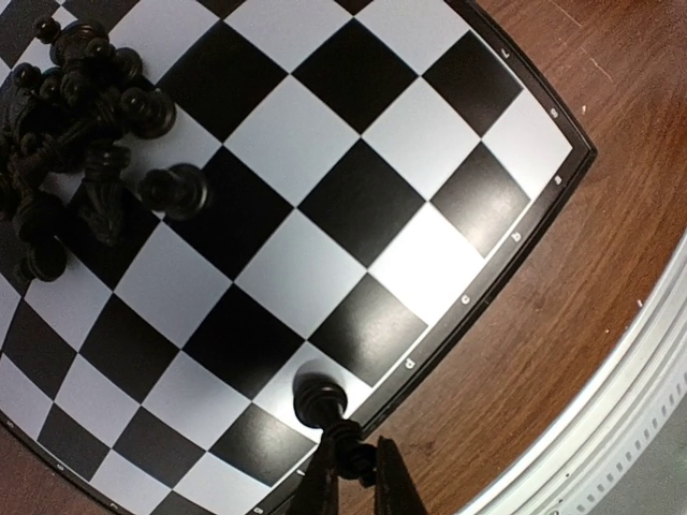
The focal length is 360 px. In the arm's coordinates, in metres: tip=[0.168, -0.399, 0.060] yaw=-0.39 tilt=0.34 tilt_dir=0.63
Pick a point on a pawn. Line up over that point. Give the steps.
Pawn: at (177, 192)
Going straight down, the gripper lands at: (357, 455)
Gap right in the picture ≈ -0.049 m
Gap up in the picture ≈ 0.074 m
Picture right, in the arm's axes = (cos(yaw), sin(yaw)) = (cos(-0.39), sin(-0.39)) = (0.925, -0.380)
Picture up, in the arm's axes = (-sin(yaw), cos(yaw)) = (0.380, 0.925)
Move = gap right × picture right + gap up × picture up = -0.049 × (0.925, -0.380) + 0.074 × (0.380, 0.925) = (-0.017, 0.087) m
New position = tip + move = (0.168, -0.399) + (-0.017, 0.087) = (0.151, -0.312) m
Distance to move = √((-0.017)² + 0.087²) = 0.089 m
Lined up already (within 0.02 m)? 0.089 ≥ 0.02, so no
